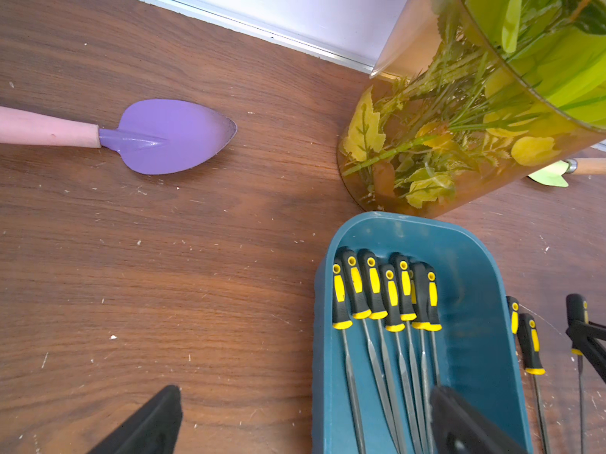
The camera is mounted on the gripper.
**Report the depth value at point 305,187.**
Close to 28.1 centimetres.

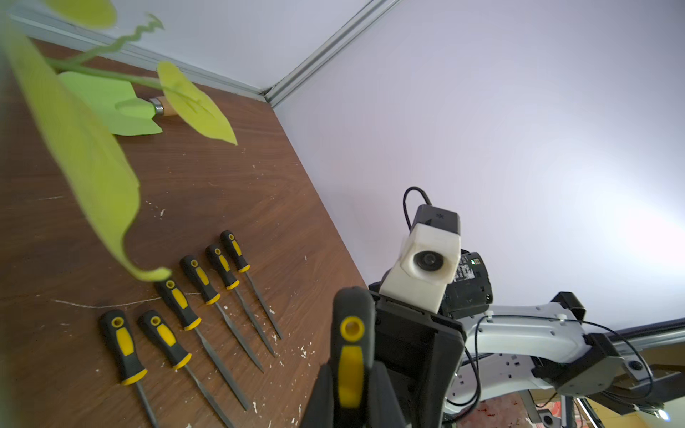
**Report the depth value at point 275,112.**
Close to 67.1 centimetres.

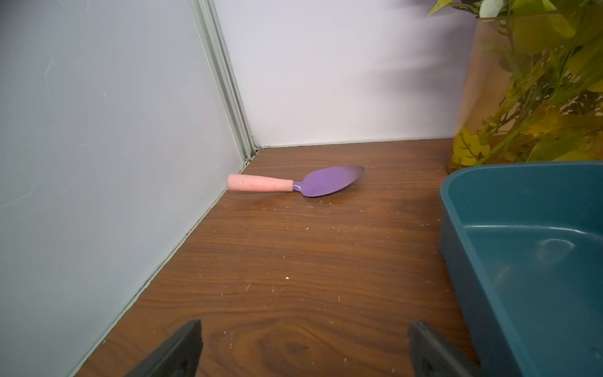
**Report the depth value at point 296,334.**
Close to 18.3 centimetres.

